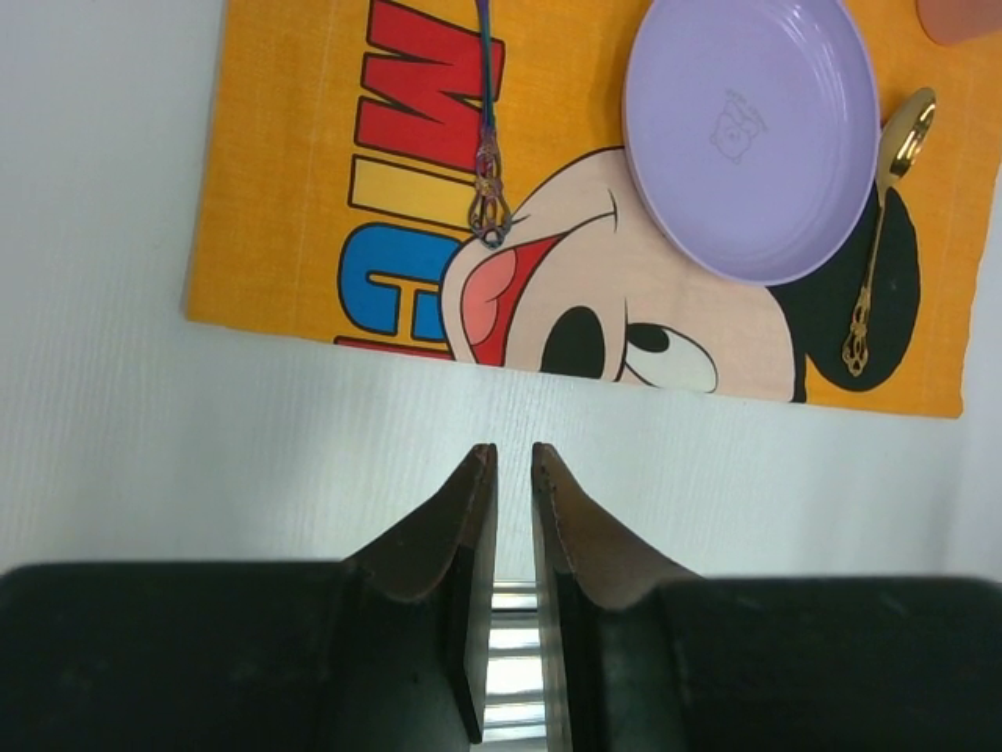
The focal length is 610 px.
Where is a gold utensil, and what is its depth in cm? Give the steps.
Pixel: (905, 132)
Opposite edges: (844, 361), (917, 91)
Span in pixels = √((917 − 844)² + (361 − 91)²) = 280 px
Physical span ≈ 19.4 cm
Distance from the camera = focal length × physical span ÷ span in pixels = 610 × 19.4 ÷ 280 = 42.3 cm
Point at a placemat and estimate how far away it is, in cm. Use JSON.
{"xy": [332, 238], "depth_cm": 31.2}
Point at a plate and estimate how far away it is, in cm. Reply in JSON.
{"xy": [753, 108], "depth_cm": 39.6}
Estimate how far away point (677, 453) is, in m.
0.40
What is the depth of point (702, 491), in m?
0.41
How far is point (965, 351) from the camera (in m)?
0.50
